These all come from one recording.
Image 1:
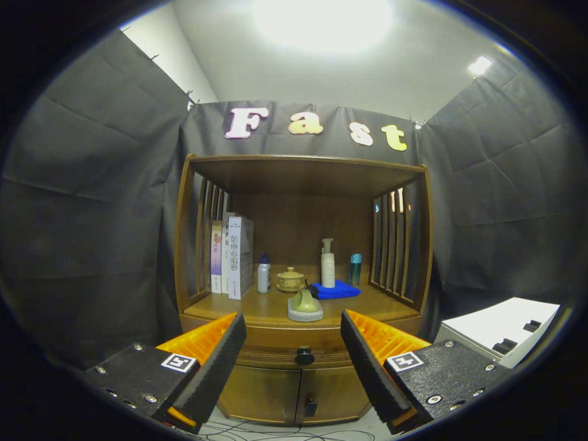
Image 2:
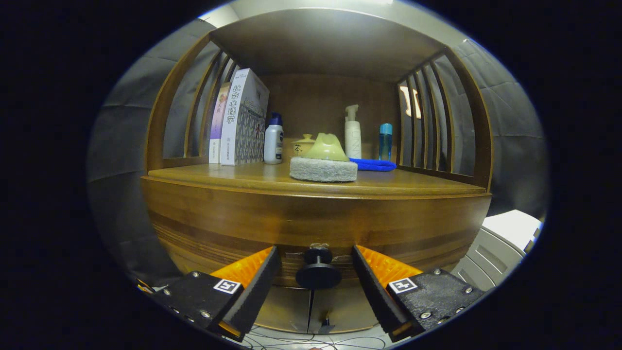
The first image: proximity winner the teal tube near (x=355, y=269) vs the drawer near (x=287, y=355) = drawer
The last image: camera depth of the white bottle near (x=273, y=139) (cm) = 34.4
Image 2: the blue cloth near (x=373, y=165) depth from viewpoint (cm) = 32.9
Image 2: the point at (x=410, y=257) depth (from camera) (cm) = 15.3
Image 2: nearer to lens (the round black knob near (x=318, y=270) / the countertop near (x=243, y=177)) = round black knob
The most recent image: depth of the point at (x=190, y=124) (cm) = 23.1
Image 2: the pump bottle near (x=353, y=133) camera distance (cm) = 39.3
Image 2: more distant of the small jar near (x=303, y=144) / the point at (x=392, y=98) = point at (x=392, y=98)
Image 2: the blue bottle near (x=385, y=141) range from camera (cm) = 38.8
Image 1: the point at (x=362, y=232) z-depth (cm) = 74.8
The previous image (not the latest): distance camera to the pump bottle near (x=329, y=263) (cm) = 64.1
